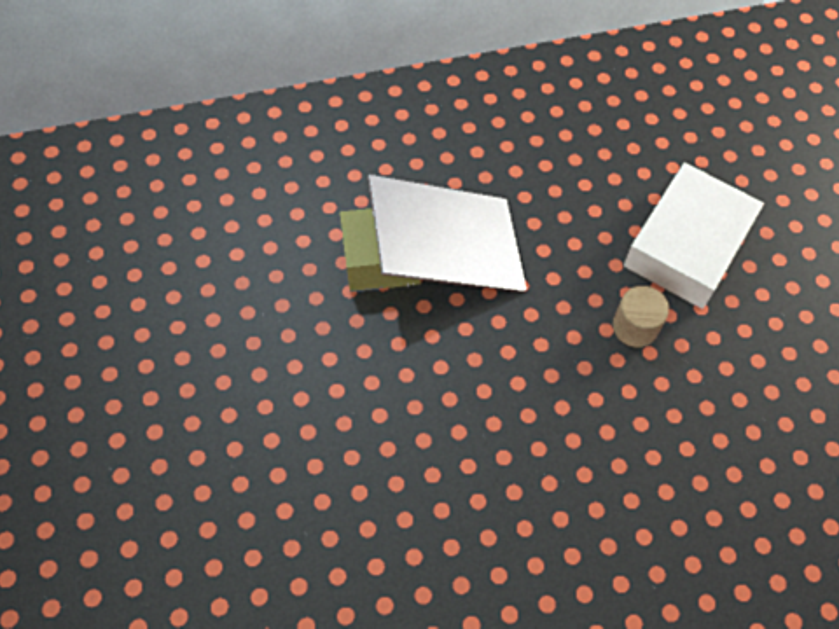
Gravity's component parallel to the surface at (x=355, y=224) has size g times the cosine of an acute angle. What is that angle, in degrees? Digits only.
90

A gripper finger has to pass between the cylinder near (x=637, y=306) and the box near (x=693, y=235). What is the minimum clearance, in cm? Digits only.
3.8

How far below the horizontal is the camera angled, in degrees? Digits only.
63

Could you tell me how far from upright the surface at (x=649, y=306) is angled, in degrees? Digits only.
90

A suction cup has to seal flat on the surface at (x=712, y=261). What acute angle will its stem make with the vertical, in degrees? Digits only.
0

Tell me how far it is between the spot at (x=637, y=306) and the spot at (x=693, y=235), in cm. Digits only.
12.6

